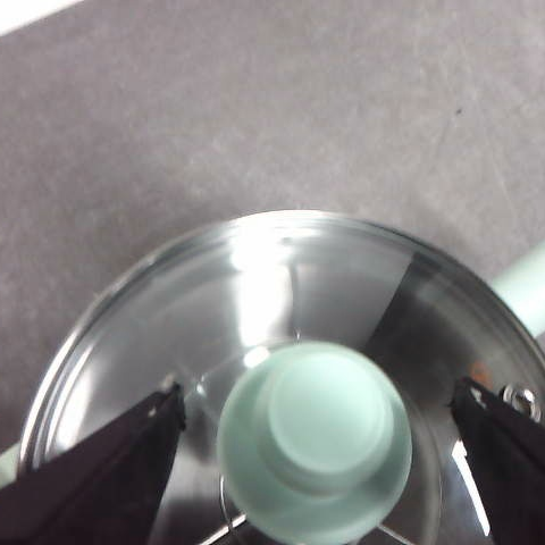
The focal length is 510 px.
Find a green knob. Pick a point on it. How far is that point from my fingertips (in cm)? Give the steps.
Where the fingertips would meet: at (323, 396), depth ≈ 12.3 cm
Green knob: at (313, 436), depth ≈ 11.0 cm
Forward = object depth - fingertip depth = 11.0 - 12.3 = -1.3 cm
Right of the fingertips ≈ -0.2 cm
Down from the fingertips ≈ 0.5 cm
Distance = √(forward² + right² + down²) = √((-1.3)² + (-0.2)² + 0.5²) = 1.4 cm
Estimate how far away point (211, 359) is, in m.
0.17
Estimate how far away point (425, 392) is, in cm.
17.4
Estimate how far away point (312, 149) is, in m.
0.38
